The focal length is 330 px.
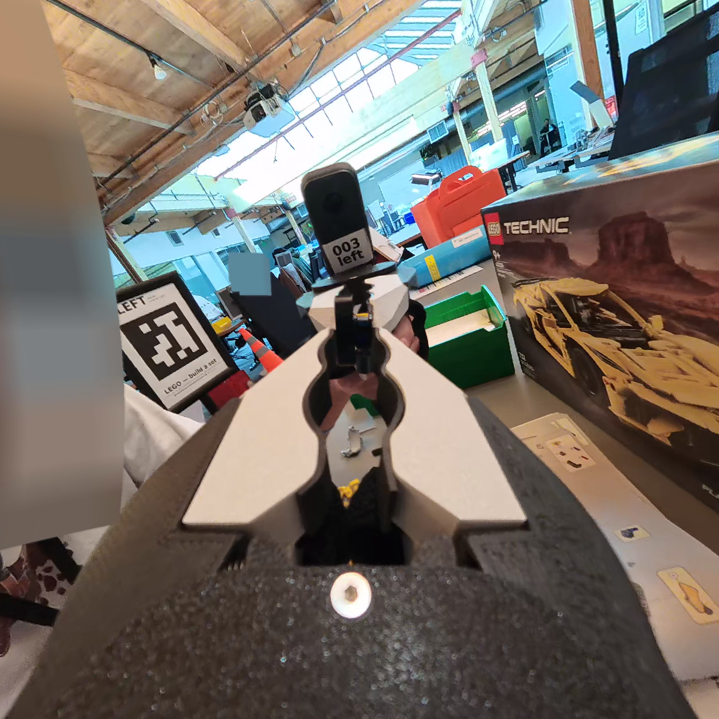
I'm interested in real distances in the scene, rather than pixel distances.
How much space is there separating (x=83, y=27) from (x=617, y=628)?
4.79 m

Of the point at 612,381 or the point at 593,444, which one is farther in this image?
the point at 593,444

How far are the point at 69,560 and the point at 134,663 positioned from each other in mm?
441

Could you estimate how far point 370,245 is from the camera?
29.1cm

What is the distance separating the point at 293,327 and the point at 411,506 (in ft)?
5.39

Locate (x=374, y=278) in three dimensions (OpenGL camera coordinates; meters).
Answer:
(0.012, 0.060, -0.248)

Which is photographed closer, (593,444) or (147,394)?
(593,444)

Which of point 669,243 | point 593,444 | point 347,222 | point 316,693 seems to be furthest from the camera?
point 593,444

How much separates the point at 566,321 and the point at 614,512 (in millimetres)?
185

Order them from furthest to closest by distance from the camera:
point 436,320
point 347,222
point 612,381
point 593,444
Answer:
point 436,320, point 593,444, point 612,381, point 347,222

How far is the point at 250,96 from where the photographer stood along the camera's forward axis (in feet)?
13.40

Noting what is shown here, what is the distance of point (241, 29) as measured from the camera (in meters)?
3.85

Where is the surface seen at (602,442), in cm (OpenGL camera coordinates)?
(26.7, -9.1, -36.3)

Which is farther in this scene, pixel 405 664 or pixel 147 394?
pixel 147 394

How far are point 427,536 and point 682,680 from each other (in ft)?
0.85

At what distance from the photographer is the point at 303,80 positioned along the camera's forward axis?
14.516ft

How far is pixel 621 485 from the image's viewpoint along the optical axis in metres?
0.31

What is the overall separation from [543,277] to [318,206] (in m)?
0.25

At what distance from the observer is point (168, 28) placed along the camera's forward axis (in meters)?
3.34

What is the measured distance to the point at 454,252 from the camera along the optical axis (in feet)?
3.98

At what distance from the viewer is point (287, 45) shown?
429.0 centimetres

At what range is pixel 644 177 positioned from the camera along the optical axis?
209 mm

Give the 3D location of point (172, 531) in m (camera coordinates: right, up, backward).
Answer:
(-0.035, -0.032, -0.061)
